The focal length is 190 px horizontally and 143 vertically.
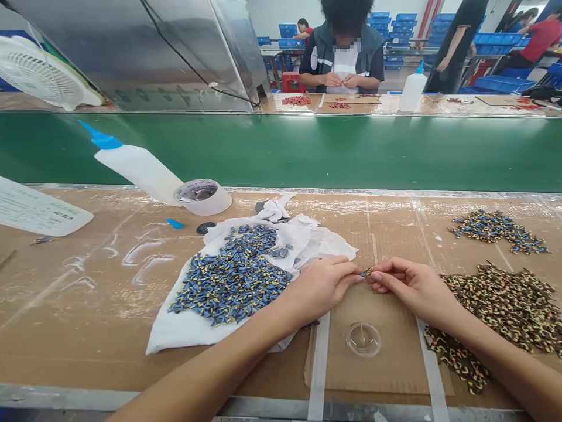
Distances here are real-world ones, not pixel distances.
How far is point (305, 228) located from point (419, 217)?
23.1 cm

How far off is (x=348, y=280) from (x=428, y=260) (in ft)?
0.50

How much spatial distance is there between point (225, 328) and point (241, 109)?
1009 mm

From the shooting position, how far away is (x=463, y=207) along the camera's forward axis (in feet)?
1.00

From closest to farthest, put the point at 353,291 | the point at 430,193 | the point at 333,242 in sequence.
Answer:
the point at 353,291 < the point at 333,242 < the point at 430,193

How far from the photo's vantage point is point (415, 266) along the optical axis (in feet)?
0.67

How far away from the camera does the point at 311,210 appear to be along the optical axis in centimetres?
39.1

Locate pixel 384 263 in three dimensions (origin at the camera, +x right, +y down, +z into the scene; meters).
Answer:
(0.145, 0.100, 0.236)

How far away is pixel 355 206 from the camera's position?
373 millimetres

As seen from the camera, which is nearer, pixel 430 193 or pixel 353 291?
pixel 353 291

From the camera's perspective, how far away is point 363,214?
35.1 cm

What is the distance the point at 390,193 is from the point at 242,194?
13.57 inches

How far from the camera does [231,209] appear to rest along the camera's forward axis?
44.4cm

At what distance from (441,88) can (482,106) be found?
5.611 feet

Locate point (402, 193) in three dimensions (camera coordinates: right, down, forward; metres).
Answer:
(0.277, -0.054, 0.372)

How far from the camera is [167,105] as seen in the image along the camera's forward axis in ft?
3.18

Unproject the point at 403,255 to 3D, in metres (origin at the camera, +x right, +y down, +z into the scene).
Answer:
(0.204, 0.103, 0.274)

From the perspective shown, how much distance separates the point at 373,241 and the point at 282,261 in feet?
0.54

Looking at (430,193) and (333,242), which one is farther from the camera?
(430,193)

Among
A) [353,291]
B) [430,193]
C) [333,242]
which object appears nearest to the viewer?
[353,291]

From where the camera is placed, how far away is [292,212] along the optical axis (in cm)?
39.8

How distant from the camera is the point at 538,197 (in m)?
0.28
